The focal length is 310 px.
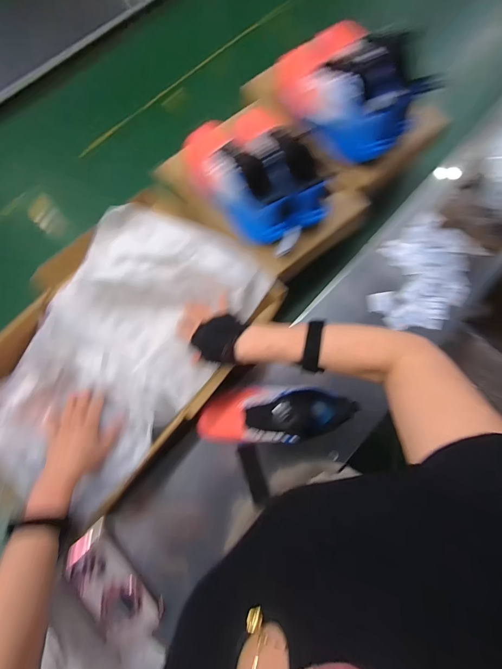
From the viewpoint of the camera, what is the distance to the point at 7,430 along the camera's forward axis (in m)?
0.46

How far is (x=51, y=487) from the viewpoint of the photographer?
42.1 cm

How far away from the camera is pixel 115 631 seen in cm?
47.0

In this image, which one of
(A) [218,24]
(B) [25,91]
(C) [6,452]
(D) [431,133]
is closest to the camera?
(C) [6,452]

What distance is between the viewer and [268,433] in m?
0.48

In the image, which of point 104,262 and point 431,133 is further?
point 431,133

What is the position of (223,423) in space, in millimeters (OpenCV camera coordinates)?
(-44, 143, 506)

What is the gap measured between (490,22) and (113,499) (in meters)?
2.06

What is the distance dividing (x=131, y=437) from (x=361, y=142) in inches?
24.41

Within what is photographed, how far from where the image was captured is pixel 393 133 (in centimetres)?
54.8

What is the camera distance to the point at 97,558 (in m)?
0.50

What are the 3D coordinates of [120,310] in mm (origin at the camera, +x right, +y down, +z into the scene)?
(-210, -38, 505)

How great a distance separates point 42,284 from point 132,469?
1.078 feet

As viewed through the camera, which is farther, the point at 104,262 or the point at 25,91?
the point at 25,91

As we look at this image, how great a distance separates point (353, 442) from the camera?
1.830ft

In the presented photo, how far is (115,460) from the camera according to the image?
47.3cm

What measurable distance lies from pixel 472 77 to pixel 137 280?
180.5cm

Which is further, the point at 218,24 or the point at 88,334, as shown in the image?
the point at 218,24

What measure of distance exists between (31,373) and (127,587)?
1.205 ft

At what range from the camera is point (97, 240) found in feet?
1.50

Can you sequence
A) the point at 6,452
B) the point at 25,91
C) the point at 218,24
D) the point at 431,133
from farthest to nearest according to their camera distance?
the point at 218,24
the point at 25,91
the point at 431,133
the point at 6,452

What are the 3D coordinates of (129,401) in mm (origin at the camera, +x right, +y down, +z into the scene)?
(-193, 107, 496)

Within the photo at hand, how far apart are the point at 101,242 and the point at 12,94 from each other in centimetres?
54.8
